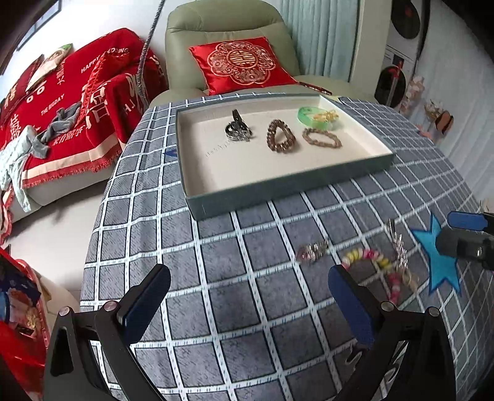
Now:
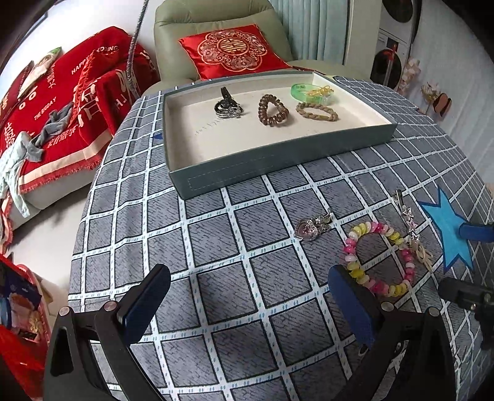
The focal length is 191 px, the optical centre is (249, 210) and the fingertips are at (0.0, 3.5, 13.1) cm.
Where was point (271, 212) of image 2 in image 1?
[275, 238]
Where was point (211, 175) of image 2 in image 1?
[222, 201]
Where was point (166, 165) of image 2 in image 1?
[181, 188]
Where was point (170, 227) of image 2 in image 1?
[183, 245]
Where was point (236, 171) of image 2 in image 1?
[245, 198]
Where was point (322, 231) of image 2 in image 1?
[319, 256]
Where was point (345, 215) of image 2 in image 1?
[341, 242]
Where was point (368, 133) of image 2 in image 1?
[368, 162]
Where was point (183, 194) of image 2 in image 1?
[196, 216]
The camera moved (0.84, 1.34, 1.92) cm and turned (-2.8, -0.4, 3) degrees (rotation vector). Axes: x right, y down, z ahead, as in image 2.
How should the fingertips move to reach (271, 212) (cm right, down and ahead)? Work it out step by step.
Match in image 1: (275, 238)
Lens distortion: small
Without the rotation = (275, 238) rotated by (2.8, 0.4, -3) degrees = (277, 227)
Parallax in y = 227 − 212 = 15 px
Pixels from centre = 227 − 210 = 17 px
Depth = (focal length × move down − pixels from centre × move ahead) ÷ parallax = (191 × 1.34 − 17 × 1.92) ÷ 15 = (255.94 − 32.64) ÷ 15 = 223.3 ÷ 15 = 14.9 cm
Right of the camera = (x − centre x) × depth ÷ focal length = (271 − 249) × 14.9 ÷ 191 = 1.7 cm
Down from the camera = (y − centre y) × depth ÷ focal length = (212 − 210) × 14.9 ÷ 191 = 0.2 cm
From the fingertips = (right, down, depth) − fingertips = (1.7, 0.2, 14.9) − (0.0, 3.5, 13.1) = (1.7, -3.3, 1.8) cm
Is that point where the fingertips would close? no
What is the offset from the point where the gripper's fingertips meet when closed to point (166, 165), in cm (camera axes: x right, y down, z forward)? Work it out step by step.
Match in image 1: (181, 188)
Lens distortion: too large to triangulate
Depth by eye ≈ 13.6 cm
Right of the camera ≈ -6.4 cm
Down from the camera ≈ -3.5 cm
From the fingertips = (right, down, depth) − fingertips = (-6.4, -3.5, 13.6) − (0.0, 3.5, 13.1) = (-6.4, -7.0, 0.5) cm
Is that point where the fingertips would close? no
